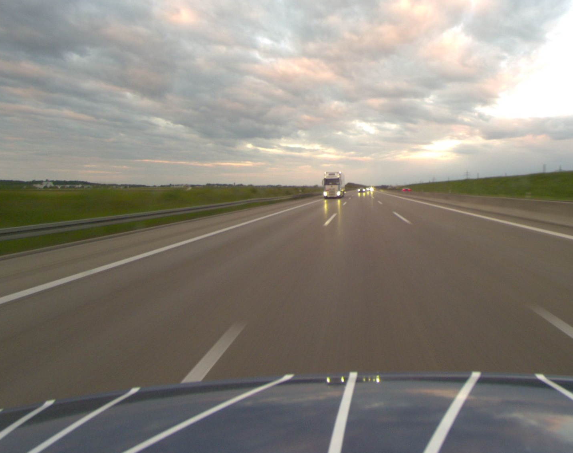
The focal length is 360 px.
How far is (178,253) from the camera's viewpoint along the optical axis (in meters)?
10.7

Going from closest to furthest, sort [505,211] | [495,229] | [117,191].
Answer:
[495,229]
[505,211]
[117,191]

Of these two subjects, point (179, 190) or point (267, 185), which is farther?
point (267, 185)

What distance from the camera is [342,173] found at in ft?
180

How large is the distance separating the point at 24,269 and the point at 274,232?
287 inches

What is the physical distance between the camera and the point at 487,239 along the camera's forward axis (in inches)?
393

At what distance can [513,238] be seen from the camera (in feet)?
32.6

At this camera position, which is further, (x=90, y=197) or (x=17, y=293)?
(x=90, y=197)

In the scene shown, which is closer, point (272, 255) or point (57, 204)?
point (272, 255)

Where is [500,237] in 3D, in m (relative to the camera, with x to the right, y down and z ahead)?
(6.58, 0.38, 10.19)

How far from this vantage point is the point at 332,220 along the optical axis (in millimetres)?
17912

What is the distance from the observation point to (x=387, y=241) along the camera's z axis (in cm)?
1063

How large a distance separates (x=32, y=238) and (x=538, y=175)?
2857 inches

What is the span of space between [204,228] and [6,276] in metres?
8.59

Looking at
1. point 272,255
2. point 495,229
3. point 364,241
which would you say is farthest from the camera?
point 495,229

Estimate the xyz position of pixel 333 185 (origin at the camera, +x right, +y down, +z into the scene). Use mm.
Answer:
(7247, -5958, 52561)

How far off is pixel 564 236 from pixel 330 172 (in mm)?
45372

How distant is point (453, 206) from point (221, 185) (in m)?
19.6

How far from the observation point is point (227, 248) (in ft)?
36.6

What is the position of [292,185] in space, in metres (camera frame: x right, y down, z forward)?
(1.68, -7.69, 67.87)

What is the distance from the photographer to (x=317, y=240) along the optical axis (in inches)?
456

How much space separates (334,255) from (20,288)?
6.05 meters

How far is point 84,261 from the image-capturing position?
10233 mm
